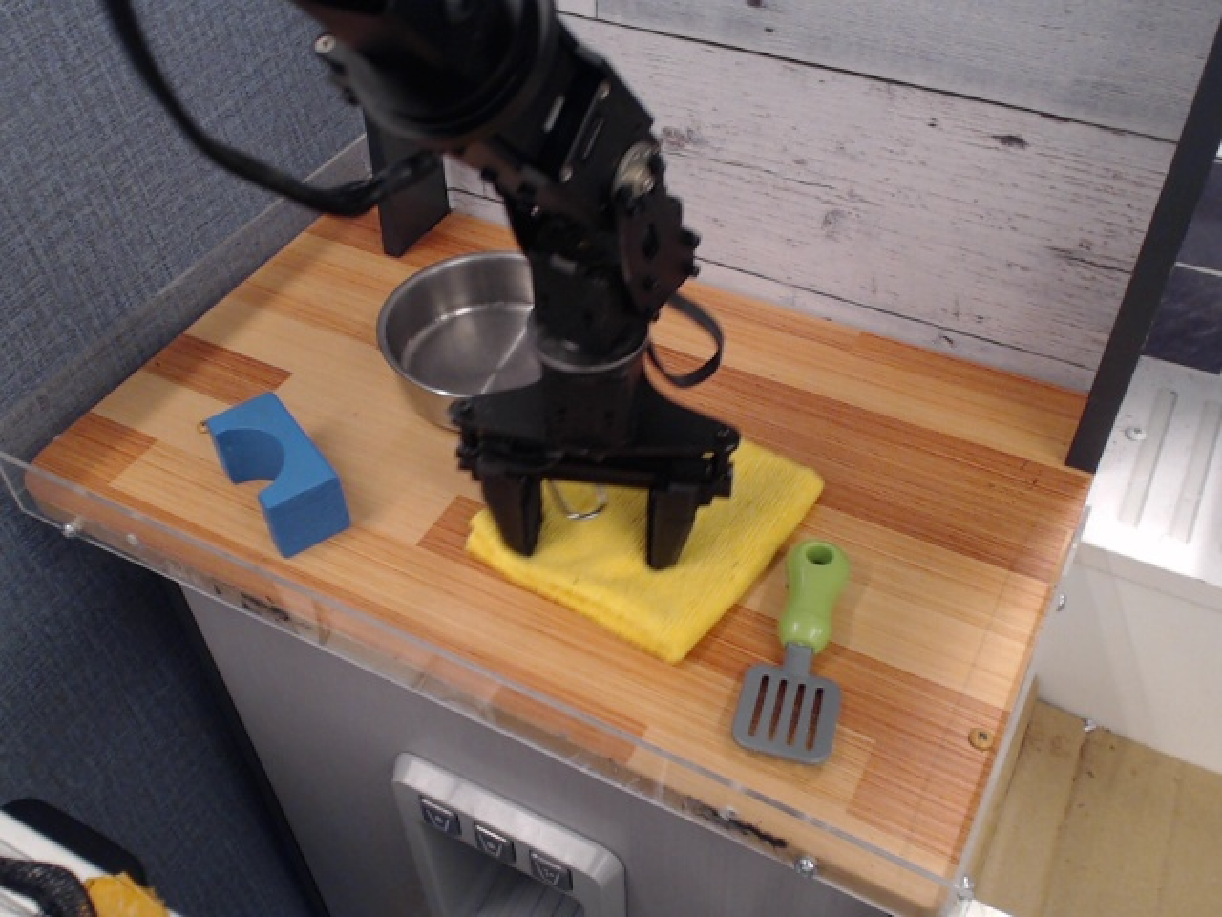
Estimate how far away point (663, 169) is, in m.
0.330
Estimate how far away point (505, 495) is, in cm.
42.7
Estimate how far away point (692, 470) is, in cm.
41.4
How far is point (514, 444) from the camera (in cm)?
42.6
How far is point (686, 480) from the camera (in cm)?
41.2
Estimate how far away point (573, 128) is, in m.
0.292
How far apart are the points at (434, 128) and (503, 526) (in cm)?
21.1
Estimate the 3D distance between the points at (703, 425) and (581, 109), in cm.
14.5
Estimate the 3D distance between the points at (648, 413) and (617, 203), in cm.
11.0
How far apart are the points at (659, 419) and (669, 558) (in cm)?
6.0
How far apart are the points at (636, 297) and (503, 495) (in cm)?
11.1
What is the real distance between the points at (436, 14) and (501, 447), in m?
0.209
